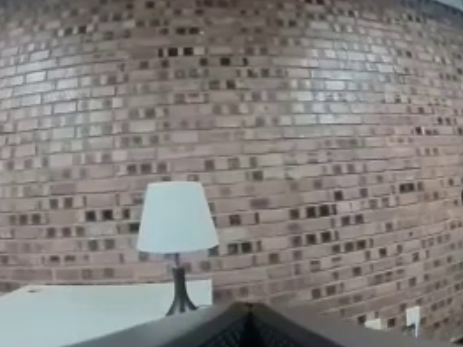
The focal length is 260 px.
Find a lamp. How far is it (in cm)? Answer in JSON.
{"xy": [178, 222], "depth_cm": 61.6}
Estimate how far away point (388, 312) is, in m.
1.14
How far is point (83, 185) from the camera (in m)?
1.02
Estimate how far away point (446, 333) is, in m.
1.18
